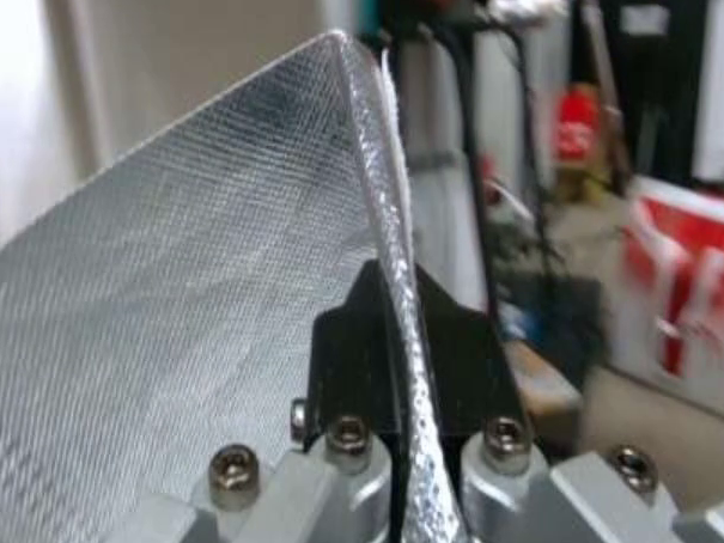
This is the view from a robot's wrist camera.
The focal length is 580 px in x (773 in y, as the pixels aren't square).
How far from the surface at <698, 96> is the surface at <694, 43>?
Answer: 0.16 m
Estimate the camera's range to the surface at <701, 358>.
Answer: 1.15 m
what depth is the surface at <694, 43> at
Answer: 2.42 m
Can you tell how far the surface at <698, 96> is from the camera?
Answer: 2.47 m
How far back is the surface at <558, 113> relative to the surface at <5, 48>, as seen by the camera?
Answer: 1.22 m
